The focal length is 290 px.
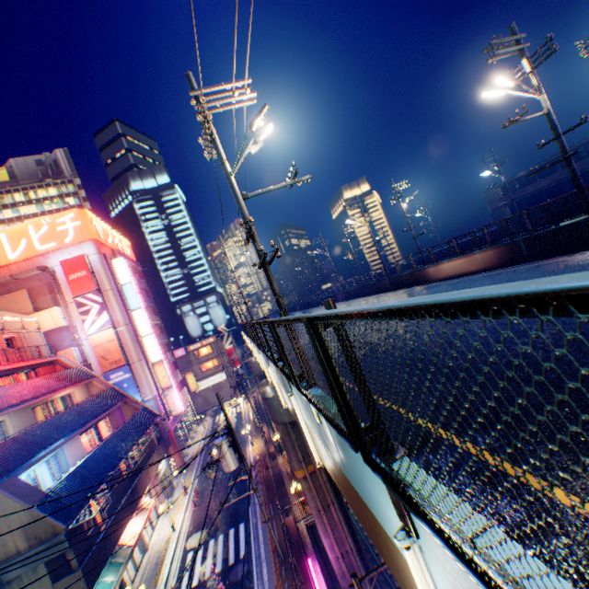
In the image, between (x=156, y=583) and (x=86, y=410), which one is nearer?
(x=156, y=583)

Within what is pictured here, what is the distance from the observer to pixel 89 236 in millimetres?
34656

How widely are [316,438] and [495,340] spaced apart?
4910 millimetres

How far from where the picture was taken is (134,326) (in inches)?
1396

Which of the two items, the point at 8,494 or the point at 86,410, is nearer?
the point at 8,494

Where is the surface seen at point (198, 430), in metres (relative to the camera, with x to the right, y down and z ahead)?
(-15.10, 21.32, 46.25)

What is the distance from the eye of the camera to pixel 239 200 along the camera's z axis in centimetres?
827

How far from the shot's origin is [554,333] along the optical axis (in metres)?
6.31

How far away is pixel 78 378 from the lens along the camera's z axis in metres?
27.1

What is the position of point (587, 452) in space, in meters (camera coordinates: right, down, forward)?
(3.21, 1.73, 3.23)

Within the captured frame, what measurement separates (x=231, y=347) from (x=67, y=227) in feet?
120

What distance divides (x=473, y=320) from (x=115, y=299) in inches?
1450

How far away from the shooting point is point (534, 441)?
3.67 meters

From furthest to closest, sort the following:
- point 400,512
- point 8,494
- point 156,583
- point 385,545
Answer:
point 156,583 → point 8,494 → point 385,545 → point 400,512

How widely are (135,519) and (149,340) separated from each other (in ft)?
64.9

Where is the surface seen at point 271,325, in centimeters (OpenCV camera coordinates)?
(-36, 49, 464)

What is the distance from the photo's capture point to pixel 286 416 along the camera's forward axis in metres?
14.7

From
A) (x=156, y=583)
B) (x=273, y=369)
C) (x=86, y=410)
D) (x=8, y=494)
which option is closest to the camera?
(x=273, y=369)

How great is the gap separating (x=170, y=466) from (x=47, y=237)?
95.0 ft

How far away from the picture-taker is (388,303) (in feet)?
3.47

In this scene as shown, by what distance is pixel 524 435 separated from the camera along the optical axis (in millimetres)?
702

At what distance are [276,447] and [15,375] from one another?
22.9 metres
